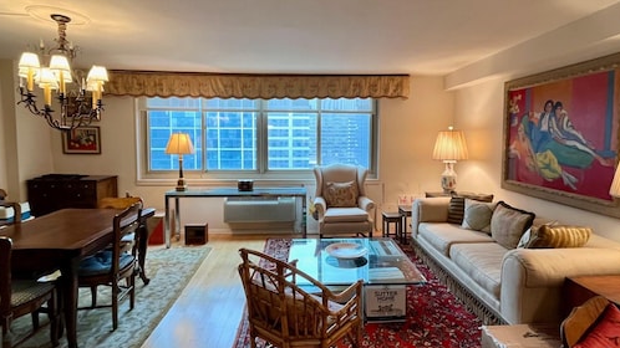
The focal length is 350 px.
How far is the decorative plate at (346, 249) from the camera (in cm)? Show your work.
Endpoints: (325, 249), (366, 251)
Physical size ~ 36.3 cm
Size in pixels = sqrt((366 - 325)**2 + (251 - 249)**2) = 41 px
Depth = focal length * physical size / size in pixels = 350 * 36.3 / 41 = 309.9 cm
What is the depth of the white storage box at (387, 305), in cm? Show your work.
Endpoints: (363, 302), (407, 302)
Physical size ~ 33.7 cm
Size in pixels = 407 - 363 = 44 px
Depth = focal length * physical size / size in pixels = 350 * 33.7 / 44 = 268.1 cm
